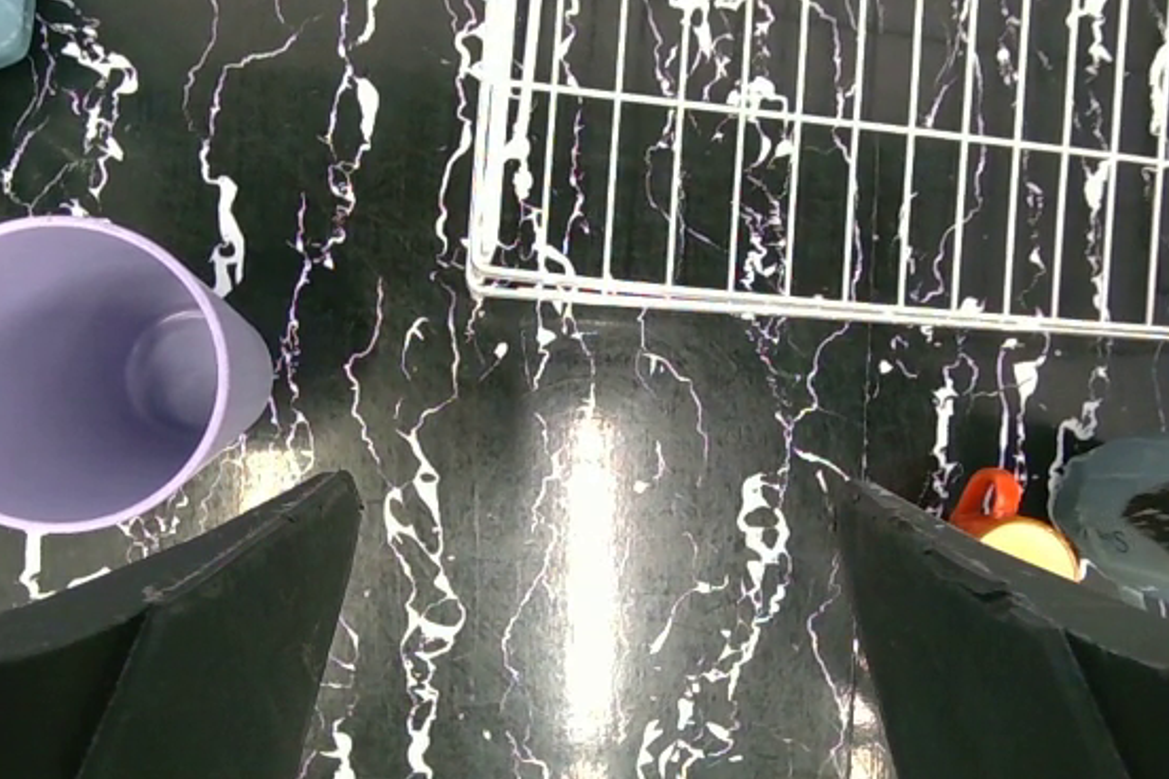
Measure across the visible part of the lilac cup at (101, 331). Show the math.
Real size ~ 8.5 cm
Opposite edges: (101, 221), (101, 528)
Size in the image = 528 - 221 = 307 px
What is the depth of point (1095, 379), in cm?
43.2
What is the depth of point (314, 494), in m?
0.129
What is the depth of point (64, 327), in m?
0.288
